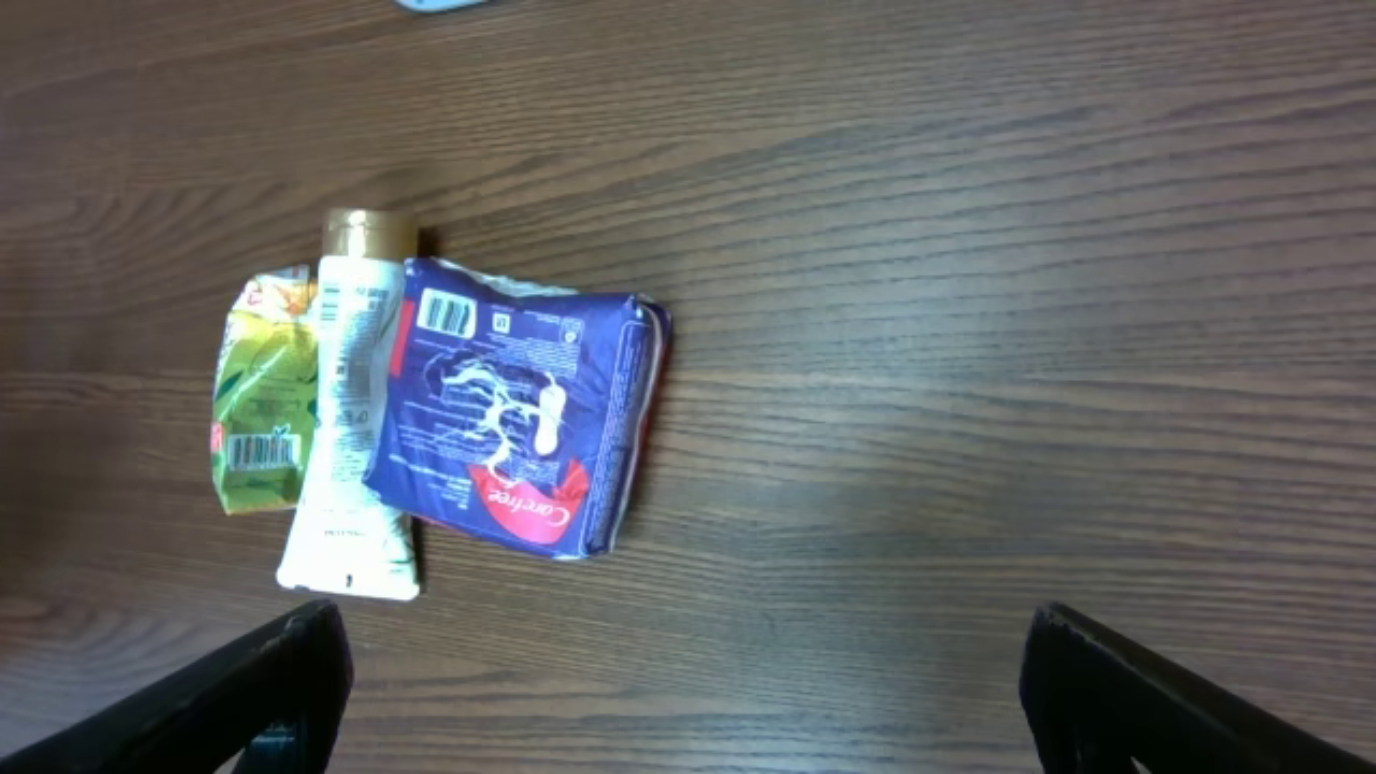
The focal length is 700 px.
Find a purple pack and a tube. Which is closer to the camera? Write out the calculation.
Purple pack: at (527, 362), depth ≈ 31.9 cm
Tube: at (351, 551), depth ≈ 37.9 cm
Depths: 31.9 < 37.9
Closer to the camera: purple pack
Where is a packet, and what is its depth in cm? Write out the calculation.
Position in the image: (265, 368)
Edges: (263, 274), (263, 510)
Span in pixels = 510 - 274 = 236 px
True span ≈ 13.0 cm
Distance from the camera = focal length · true span / span in pixels = 700 · 13.0 / 236 = 38.6 cm
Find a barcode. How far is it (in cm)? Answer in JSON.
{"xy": [261, 452], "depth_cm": 37.2}
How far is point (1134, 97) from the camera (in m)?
0.30
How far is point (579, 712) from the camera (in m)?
0.37
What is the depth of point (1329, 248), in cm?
28.2
